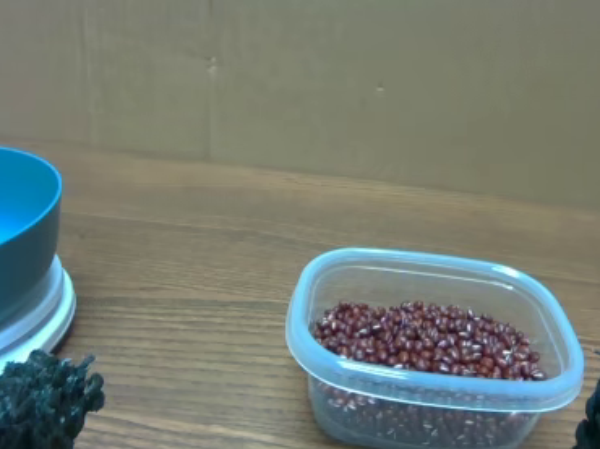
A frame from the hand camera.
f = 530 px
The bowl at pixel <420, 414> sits 259 mm from the camera.
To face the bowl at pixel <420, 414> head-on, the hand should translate 38 mm to the right and 136 mm down.
